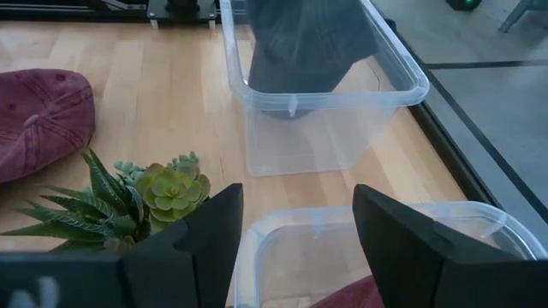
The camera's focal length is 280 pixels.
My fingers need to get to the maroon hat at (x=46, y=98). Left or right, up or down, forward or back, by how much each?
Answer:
Left by 28.1 centimeters; up by 0.0 centimeters; forward by 23.3 centimeters
